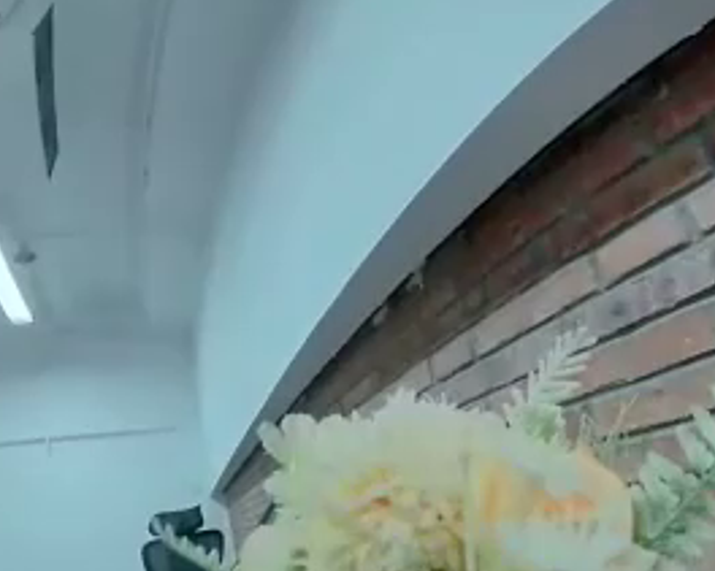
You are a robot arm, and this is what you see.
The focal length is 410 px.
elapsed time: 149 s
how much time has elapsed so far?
149 seconds have elapsed so far.
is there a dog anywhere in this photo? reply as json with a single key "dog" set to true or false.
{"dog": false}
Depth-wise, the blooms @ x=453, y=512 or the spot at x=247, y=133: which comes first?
the blooms @ x=453, y=512
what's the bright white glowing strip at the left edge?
a ceiling light
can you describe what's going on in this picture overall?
it's a tilted indoor view with pale flowers and some leafy sprigs in the foreground. behind them there's a brick wall section under a smooth, pale curved edge. a white ceiling with a bright light shows on the left.
